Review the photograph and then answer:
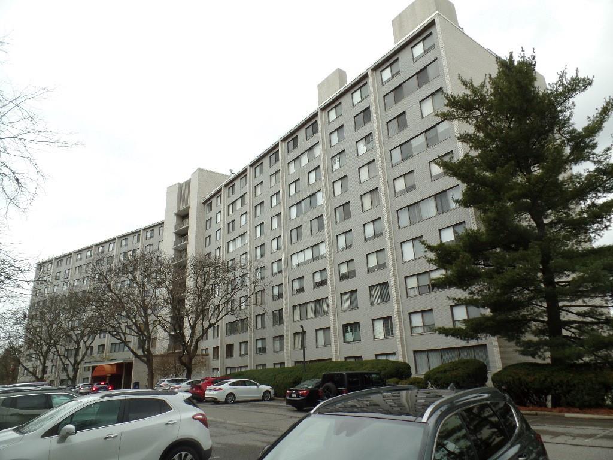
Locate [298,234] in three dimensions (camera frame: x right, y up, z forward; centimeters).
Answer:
(-82, -45, 4228)

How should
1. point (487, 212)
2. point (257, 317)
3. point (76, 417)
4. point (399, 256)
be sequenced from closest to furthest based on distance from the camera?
point (76, 417)
point (487, 212)
point (399, 256)
point (257, 317)

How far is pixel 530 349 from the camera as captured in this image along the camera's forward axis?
16359 mm

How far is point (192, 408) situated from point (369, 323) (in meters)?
25.8

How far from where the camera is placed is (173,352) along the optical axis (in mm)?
49750

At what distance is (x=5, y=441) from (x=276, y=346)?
1464 inches

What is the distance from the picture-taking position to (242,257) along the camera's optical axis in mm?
50719

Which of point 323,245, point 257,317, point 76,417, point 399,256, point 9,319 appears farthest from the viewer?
point 257,317

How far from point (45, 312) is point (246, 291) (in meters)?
19.0

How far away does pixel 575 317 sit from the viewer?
26.2 metres

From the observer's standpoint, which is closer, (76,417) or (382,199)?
(76,417)

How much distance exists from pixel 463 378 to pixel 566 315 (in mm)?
7724

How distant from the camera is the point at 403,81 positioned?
33.7 metres

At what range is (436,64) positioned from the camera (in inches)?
1232

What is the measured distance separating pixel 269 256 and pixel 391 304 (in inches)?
732

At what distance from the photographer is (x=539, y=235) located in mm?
17219

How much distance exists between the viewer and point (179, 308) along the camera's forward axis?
39312mm

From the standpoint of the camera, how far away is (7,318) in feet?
42.6

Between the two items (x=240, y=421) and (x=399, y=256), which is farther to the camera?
(x=399, y=256)

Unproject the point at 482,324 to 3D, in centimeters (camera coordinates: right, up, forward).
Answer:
(715, -384, 1703)

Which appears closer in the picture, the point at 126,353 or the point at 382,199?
the point at 382,199

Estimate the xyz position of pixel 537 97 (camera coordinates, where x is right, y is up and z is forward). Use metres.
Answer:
(10.11, 5.77, 18.28)

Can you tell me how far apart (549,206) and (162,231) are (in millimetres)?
67479
